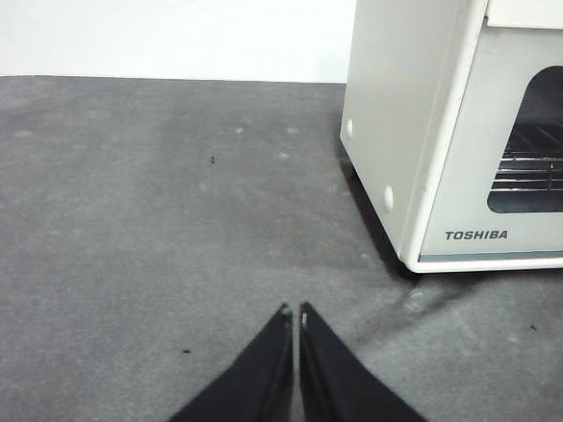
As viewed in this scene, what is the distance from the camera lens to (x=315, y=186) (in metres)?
0.419

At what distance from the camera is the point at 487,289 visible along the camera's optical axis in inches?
11.91

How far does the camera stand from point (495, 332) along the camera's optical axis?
0.271m

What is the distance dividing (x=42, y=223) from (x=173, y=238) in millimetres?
106

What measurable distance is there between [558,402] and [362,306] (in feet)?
0.388

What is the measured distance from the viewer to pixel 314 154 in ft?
1.570

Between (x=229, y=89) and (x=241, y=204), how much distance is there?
1.038 ft

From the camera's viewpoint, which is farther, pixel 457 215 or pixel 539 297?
pixel 539 297

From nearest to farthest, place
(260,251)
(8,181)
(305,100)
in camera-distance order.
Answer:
(260,251)
(8,181)
(305,100)

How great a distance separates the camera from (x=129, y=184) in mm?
408

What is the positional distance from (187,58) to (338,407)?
659 mm

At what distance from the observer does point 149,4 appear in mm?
617

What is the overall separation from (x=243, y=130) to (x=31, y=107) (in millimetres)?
269

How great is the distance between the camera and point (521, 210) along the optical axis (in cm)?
26.3

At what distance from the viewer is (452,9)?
0.207 m

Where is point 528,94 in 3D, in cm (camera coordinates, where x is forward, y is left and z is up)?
(21.9, -12.6, 5.9)

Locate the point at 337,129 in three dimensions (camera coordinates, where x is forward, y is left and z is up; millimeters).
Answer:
(541, -69, 102)

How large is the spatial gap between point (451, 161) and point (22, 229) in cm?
31.4

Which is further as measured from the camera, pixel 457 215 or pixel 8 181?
pixel 8 181

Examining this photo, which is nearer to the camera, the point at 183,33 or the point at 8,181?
the point at 8,181

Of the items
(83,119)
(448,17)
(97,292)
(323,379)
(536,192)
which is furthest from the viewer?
(83,119)

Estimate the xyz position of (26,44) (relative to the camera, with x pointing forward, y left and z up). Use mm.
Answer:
(636, 361, 237)

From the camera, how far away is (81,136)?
49.0cm
